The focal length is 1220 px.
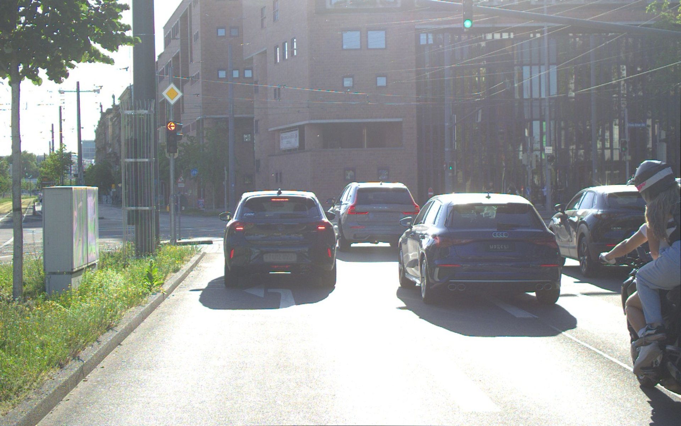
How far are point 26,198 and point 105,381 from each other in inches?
174

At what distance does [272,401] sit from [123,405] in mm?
1050

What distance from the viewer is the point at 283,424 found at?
7851mm

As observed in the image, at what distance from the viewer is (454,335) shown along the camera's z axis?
12.5 meters

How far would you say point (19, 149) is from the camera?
13.3m

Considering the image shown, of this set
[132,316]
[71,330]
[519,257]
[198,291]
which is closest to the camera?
[71,330]

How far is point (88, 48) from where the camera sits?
13372 millimetres

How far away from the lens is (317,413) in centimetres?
817

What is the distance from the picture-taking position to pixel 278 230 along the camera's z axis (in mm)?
17963

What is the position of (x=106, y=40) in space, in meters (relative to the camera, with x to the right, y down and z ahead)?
(-2.56, -1.85, 13.45)

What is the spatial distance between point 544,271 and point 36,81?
6440 mm

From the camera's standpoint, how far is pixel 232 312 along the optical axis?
14.6 metres

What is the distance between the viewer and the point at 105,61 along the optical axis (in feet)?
45.0

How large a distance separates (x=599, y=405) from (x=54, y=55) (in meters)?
7.17

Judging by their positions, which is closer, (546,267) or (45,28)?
(45,28)

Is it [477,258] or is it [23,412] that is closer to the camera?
[23,412]

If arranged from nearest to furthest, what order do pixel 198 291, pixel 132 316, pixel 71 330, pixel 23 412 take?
pixel 23 412 < pixel 71 330 < pixel 132 316 < pixel 198 291

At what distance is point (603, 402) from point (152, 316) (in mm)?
6356

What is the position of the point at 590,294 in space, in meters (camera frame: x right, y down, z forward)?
(3.62, 1.22, 17.48)

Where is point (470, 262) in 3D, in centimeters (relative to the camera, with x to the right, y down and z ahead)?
(162, 65, 1485)

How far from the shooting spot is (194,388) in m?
9.30

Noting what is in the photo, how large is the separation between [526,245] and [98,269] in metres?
5.88

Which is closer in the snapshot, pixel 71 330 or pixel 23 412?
pixel 23 412
